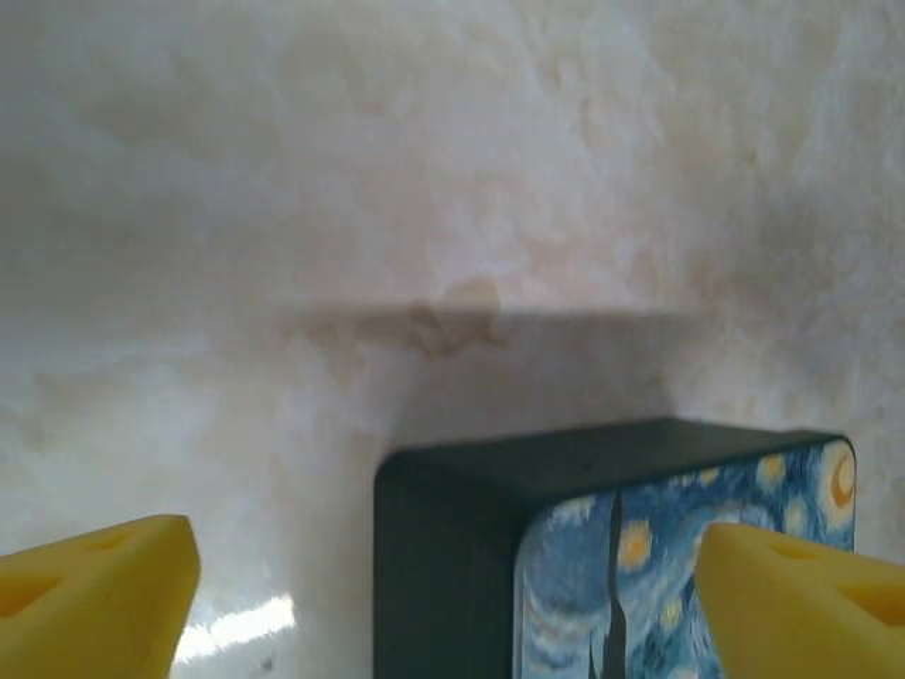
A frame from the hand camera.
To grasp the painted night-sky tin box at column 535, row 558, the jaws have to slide right.
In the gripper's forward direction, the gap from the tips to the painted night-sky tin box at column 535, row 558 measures 2.1cm.
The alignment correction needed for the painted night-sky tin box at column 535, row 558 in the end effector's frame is 2.0cm right and 2.5cm down.
